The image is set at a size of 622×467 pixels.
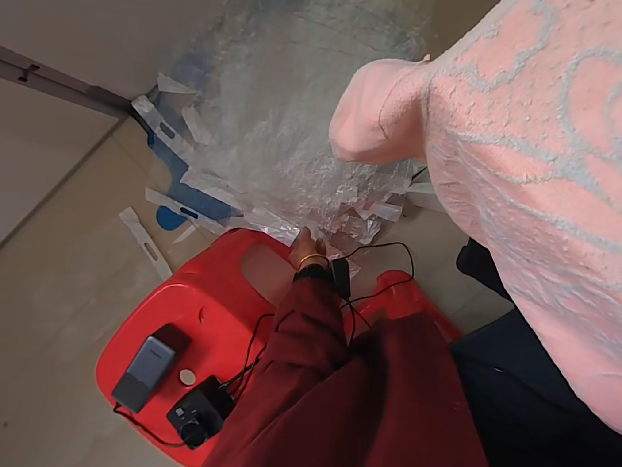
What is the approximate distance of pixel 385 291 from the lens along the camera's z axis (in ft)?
2.800

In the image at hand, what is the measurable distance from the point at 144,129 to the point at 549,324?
1.055m

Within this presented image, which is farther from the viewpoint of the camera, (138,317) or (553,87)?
(138,317)

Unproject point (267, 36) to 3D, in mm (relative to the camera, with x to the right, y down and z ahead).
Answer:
(-106, -490, 778)

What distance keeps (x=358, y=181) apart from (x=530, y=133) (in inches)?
24.35

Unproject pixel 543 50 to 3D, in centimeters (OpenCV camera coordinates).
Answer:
(12.4, -9.7, 16.0)

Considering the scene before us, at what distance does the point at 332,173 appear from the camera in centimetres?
72.0

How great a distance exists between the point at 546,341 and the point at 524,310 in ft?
0.124

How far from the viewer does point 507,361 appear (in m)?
0.374

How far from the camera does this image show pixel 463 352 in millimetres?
393

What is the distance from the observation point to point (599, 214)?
167 mm

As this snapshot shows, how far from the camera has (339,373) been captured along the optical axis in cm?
33.6

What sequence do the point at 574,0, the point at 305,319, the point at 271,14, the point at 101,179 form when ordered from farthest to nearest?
the point at 101,179 → the point at 271,14 → the point at 305,319 → the point at 574,0

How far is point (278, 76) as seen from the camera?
742 mm

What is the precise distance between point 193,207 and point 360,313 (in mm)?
583

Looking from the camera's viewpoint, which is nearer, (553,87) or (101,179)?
(553,87)

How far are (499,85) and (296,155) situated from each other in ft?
1.994

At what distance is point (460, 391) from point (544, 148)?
28.9cm

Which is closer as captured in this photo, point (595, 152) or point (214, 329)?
point (595, 152)

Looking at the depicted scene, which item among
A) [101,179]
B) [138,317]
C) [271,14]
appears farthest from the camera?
[101,179]

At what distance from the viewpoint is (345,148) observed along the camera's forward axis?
0.978ft

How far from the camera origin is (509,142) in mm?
168

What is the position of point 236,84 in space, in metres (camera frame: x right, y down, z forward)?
(-0.189, -0.381, 0.803)
